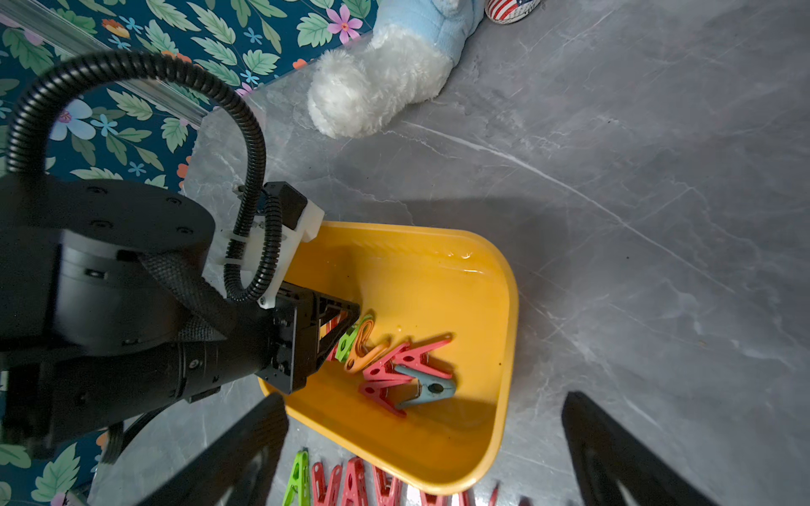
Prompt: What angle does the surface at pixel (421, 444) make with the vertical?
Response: about 9°

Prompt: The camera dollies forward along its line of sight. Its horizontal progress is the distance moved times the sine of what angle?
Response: about 33°

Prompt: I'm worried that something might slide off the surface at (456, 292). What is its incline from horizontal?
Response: about 1°

